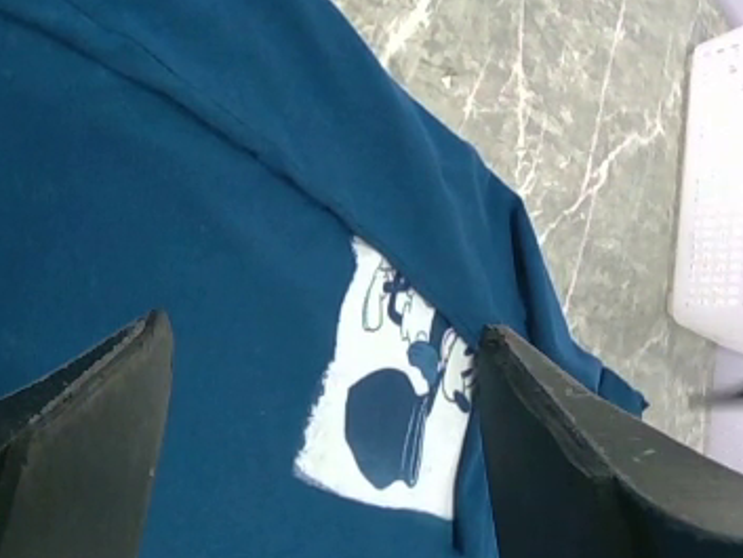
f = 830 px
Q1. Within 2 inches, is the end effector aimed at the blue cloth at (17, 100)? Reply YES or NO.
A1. NO

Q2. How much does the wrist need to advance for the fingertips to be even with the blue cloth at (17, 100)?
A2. Approximately 114 millimeters.

